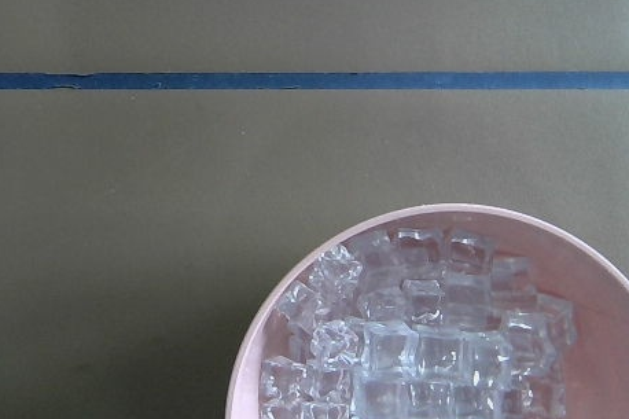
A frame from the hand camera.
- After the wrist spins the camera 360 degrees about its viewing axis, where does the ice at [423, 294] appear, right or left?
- right
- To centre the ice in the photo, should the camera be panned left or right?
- right
